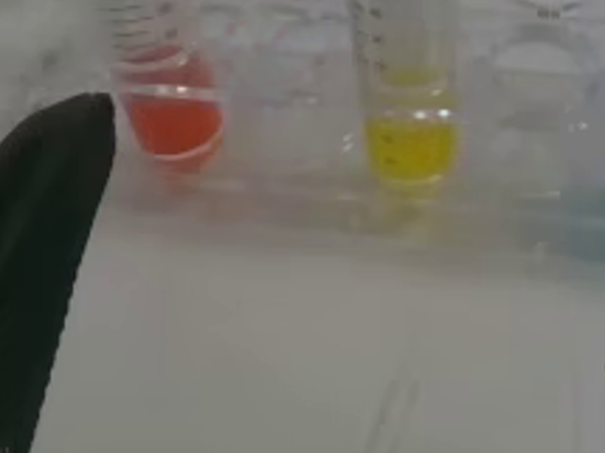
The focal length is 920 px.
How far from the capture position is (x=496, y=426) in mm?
255

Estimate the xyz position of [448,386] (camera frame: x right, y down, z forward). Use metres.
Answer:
(0.043, 0.046, 0.263)

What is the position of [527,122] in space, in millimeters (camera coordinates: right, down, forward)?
(70, -32, 278)

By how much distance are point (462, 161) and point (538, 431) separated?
0.086 m

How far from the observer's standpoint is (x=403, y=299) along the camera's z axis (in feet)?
0.924

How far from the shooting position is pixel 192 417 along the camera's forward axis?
0.267 metres

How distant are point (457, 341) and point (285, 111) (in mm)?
88

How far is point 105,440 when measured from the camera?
0.870 feet

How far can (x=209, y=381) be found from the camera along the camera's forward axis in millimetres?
273

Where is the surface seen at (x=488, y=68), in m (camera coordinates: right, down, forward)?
(0.056, -0.047, 0.267)

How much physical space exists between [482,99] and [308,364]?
0.095 metres

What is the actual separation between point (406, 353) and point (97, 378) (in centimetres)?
9.2

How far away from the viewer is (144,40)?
0.244 m

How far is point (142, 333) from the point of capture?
0.933ft

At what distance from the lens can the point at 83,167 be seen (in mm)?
112

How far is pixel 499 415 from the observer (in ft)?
0.840

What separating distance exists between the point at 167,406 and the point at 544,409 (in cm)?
10.7

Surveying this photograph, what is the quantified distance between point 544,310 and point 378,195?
64 mm
